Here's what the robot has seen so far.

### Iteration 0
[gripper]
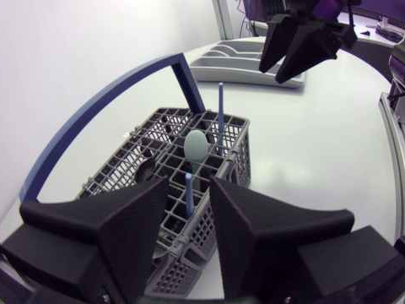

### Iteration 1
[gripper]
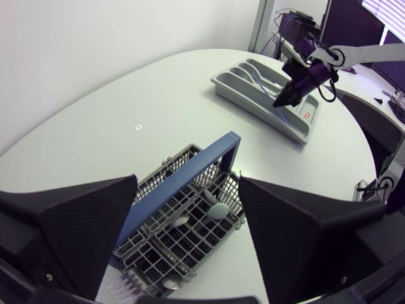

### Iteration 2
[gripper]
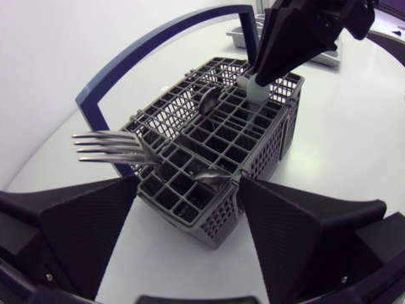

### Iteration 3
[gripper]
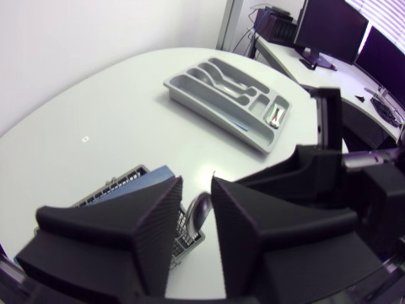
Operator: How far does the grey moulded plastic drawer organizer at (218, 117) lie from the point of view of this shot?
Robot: 48.8 cm
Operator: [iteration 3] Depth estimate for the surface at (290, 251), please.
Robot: 3.9 cm
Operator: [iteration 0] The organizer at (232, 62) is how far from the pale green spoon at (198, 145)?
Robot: 46.4 cm
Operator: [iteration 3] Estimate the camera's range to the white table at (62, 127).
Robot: 43.4 cm
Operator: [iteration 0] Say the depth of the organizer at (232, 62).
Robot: 54.8 cm
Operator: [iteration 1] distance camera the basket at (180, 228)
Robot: 24.9 cm
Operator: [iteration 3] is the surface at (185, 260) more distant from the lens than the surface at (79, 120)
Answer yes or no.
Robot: No
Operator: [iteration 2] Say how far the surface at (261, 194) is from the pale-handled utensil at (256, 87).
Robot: 13.5 cm
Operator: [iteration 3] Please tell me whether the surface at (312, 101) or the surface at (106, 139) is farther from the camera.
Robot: The surface at (312, 101)
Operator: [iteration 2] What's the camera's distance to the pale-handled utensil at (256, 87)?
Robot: 18.2 cm
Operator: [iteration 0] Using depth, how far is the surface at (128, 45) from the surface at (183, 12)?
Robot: 44.1 cm
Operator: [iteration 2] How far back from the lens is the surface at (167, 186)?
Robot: 14.7 cm
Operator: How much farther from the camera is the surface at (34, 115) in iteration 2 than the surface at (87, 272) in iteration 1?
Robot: 37.3 cm
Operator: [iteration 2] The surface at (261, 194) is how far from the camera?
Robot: 8.0 cm
